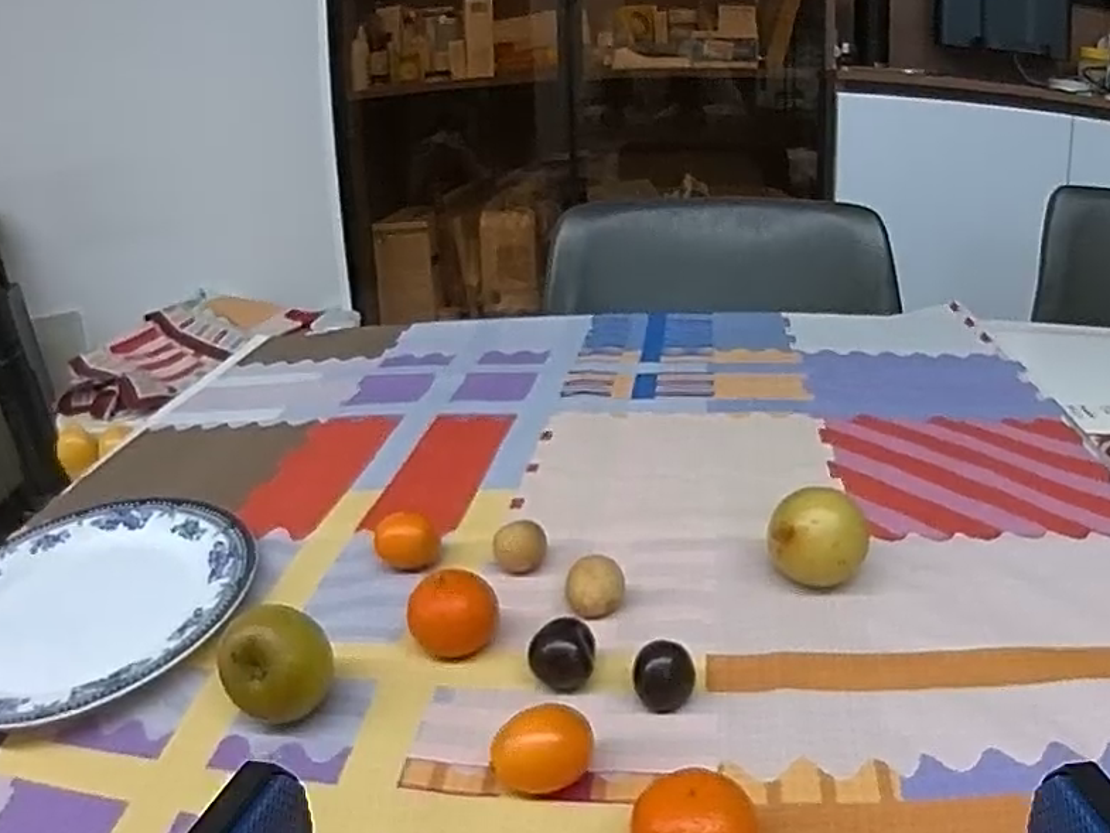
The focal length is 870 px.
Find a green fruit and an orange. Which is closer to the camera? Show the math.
Green fruit: pixel (276, 661), depth ≈ 31.1 cm
Orange: pixel (693, 820), depth ≈ 25.3 cm
Comparison: 25.3 < 31.1
Closer: orange
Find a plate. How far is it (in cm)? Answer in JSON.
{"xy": [88, 604], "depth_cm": 39.3}
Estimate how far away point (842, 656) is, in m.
0.369
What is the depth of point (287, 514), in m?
0.489
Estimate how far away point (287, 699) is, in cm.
31.3
